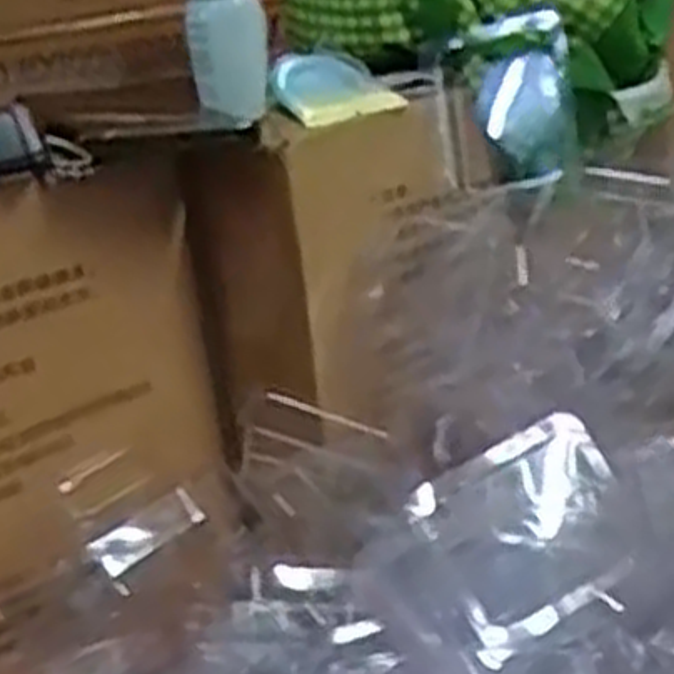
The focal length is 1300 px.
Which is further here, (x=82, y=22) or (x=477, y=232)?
(x=82, y=22)

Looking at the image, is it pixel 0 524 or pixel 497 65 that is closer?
pixel 0 524

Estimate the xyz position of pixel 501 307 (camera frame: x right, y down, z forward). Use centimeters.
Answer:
(7.9, -1.4, 63.2)

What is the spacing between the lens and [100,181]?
625mm

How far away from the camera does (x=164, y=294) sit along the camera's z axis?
0.671 m

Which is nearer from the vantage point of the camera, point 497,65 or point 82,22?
point 497,65

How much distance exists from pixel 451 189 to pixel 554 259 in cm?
8.3

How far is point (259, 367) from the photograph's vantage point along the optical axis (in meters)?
0.675

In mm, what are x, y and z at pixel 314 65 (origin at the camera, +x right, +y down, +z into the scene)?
(-13, -153, 751)

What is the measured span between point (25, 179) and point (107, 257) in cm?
6.1

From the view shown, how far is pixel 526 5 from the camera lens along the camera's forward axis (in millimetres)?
717

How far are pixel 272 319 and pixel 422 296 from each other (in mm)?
82

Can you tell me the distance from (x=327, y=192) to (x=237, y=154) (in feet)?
0.161

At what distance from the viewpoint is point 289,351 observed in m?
0.663

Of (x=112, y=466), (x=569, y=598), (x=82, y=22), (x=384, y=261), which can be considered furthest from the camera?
(x=82, y=22)

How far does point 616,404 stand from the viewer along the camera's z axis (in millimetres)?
618

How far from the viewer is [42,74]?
852 mm

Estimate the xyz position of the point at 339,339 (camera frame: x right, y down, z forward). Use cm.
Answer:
(0.1, 0.1, 66.4)

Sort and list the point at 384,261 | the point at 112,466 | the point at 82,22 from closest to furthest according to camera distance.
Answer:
the point at 112,466 → the point at 384,261 → the point at 82,22

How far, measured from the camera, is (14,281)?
0.616 meters

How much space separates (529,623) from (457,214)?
257 mm

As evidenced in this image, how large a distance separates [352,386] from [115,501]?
0.140m

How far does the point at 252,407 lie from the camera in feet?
2.193
